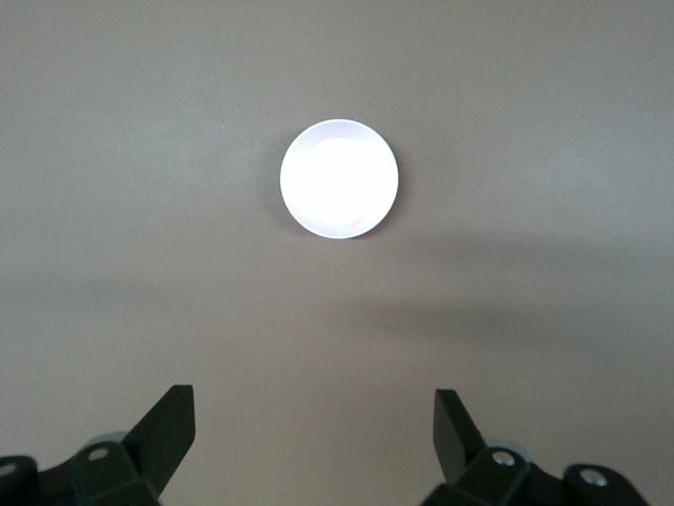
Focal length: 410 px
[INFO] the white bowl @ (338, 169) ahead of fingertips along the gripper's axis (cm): 30.2
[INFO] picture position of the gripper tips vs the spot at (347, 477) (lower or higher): higher
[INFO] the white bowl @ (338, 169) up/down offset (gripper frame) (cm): up: 13.4
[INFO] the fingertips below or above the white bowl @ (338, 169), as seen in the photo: below
